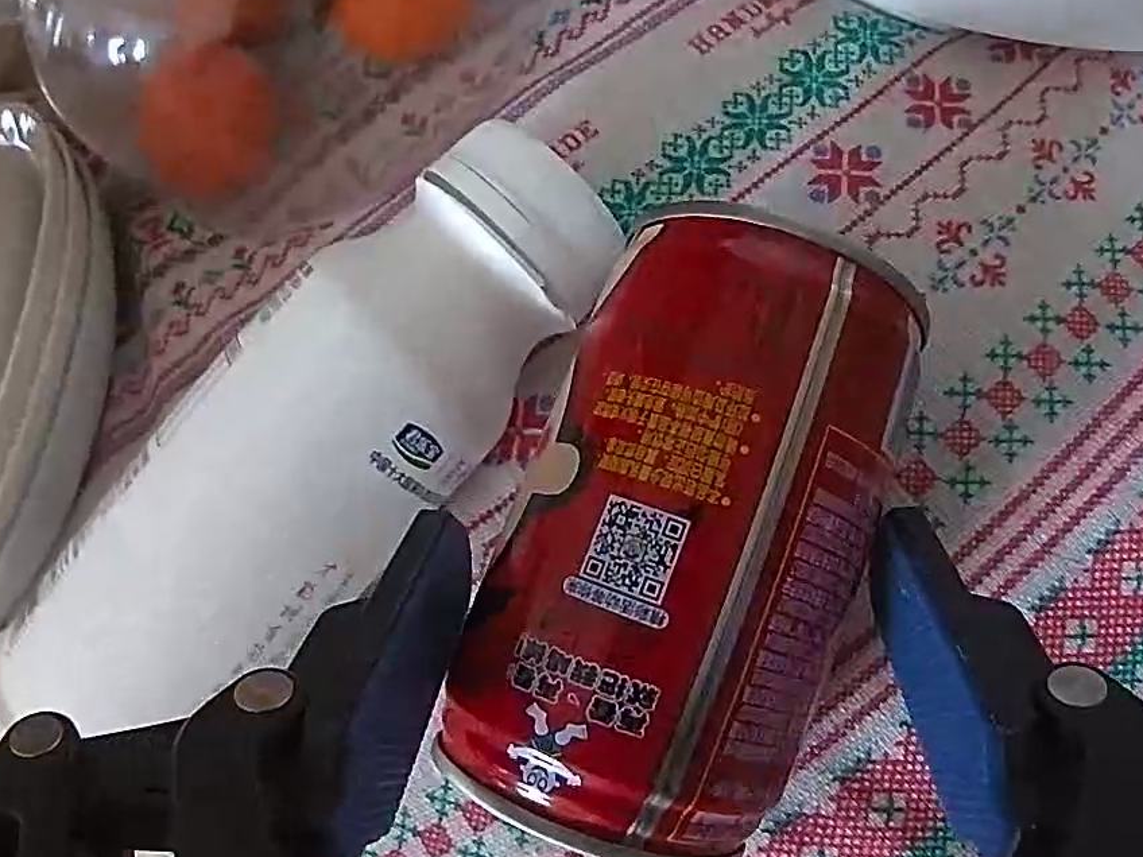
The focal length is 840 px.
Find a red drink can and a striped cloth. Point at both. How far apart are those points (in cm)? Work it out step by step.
Red drink can: at (635, 674), depth ≈ 9.3 cm
Striped cloth: at (1138, 266), depth ≈ 15.0 cm
Gap across the image ≈ 11.1 cm
Depth gap = 15.0 − 9.3 = 5.7 cm
Distance = √(gap across the image² + depth gap²) = √(11.1² + 5.7²) = 12.5 cm
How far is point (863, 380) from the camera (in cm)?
11.1
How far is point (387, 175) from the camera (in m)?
0.197
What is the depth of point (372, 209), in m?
0.193
